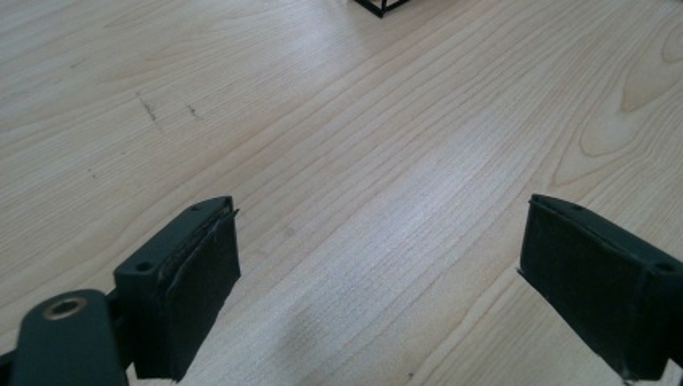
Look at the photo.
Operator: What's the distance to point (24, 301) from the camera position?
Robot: 158 mm
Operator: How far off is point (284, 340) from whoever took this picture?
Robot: 146 mm
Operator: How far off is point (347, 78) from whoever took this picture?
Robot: 219 mm
